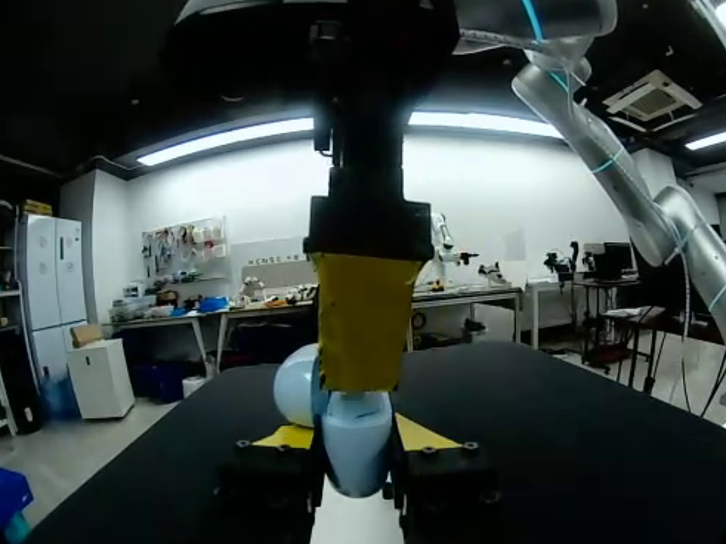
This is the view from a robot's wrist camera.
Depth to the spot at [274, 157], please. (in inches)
125.2 in
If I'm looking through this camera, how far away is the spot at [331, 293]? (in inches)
2.9 in
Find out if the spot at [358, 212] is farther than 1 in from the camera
Yes
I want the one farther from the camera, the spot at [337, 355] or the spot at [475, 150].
The spot at [475, 150]
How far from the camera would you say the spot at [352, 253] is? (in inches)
2.8 in
